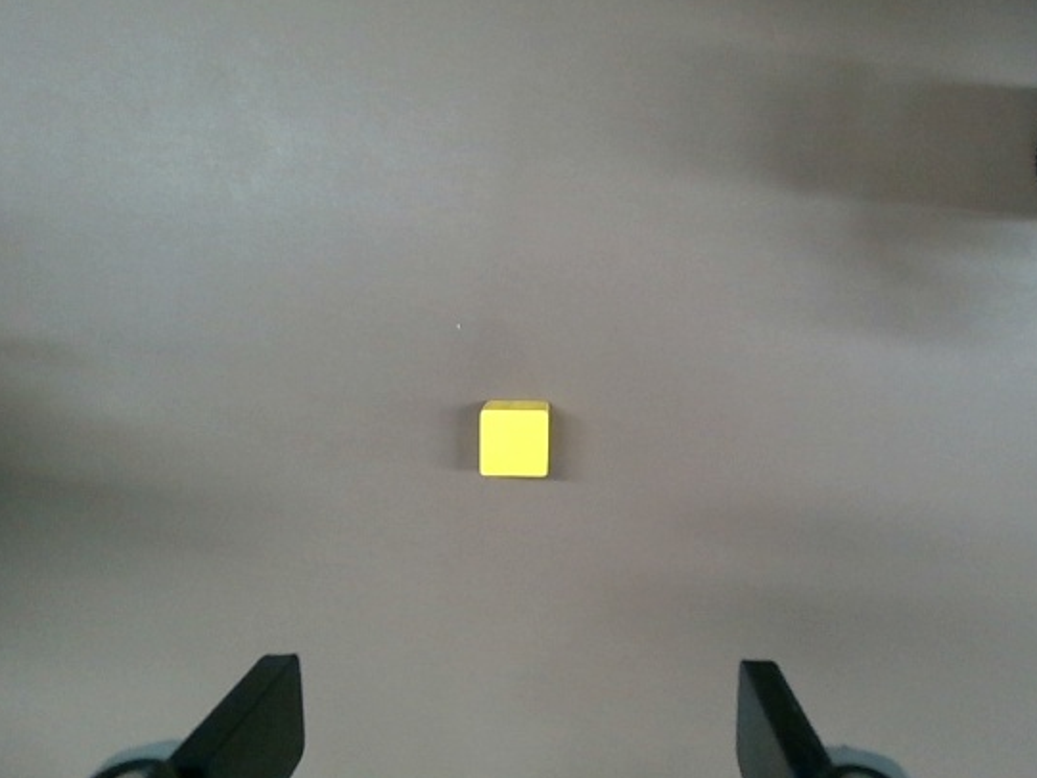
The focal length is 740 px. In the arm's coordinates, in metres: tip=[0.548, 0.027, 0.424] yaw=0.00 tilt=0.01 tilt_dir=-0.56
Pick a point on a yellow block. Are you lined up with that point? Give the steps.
Yellow block: at (514, 424)
Spot straight below the gripper: (550, 427)
Error right in the picture ≈ -0.026 m
Error up in the picture ≈ 0.003 m
Picture right, in the arm's axes = (cos(yaw), sin(yaw)) = (cos(0.00), sin(0.00)) = (1.000, 0.000)
Picture up, in the arm's axes = (-sin(yaw), cos(yaw)) = (0.000, 1.000)
Move = error right × picture right + error up × picture up = -0.026 × (1.000, 0.000) + 0.003 × (0.000, 1.000) = (-0.026, 0.003) m
Target = tip + move = (0.548, 0.027) + (-0.026, 0.003) = (0.522, 0.030) m
Length of the move = √((-0.026)² + 0.003²) = 0.026 m
Lined up (within 0.02 m)? 0.026 ≥ 0.02, so no
